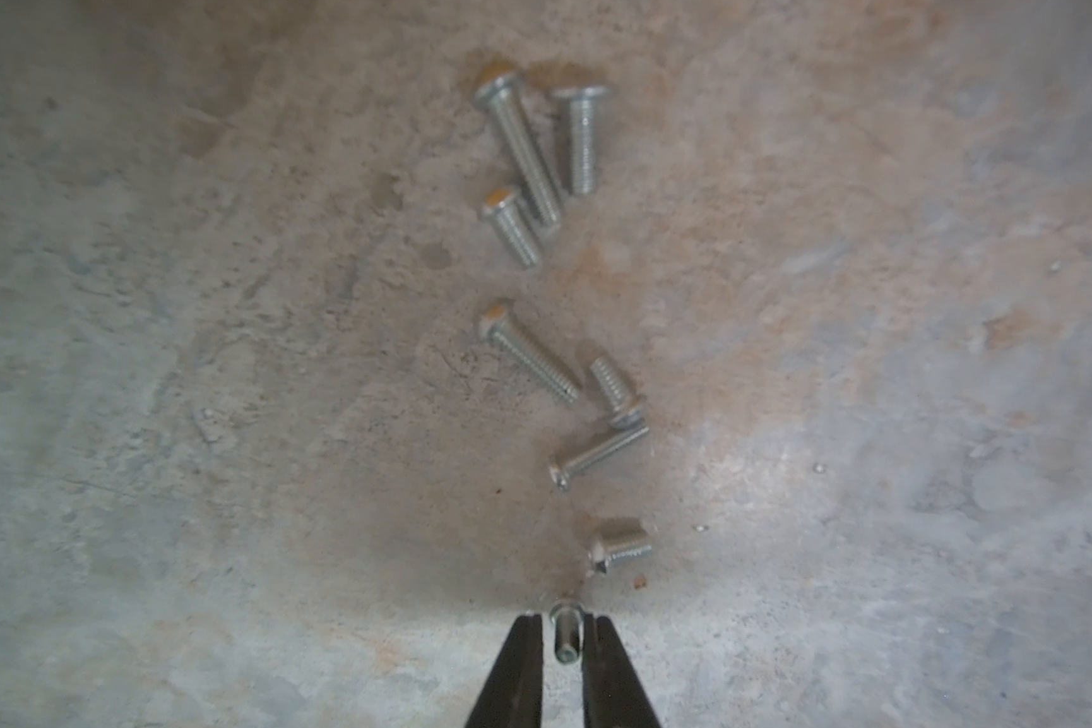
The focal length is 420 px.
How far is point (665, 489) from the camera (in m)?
0.09
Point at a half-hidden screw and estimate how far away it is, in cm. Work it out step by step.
Position in the image: (499, 328)
Opposite edges: (486, 309), (567, 402)
Apparent size = sqrt((567 - 486)^2 + (402 - 309)^2) = 123 px
Physical size: about 2.3 cm
Depth = focal length * physical size / apparent size = 420 * 2.3 / 123 = 7.9 cm
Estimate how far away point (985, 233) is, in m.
0.07
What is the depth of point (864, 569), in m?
0.09
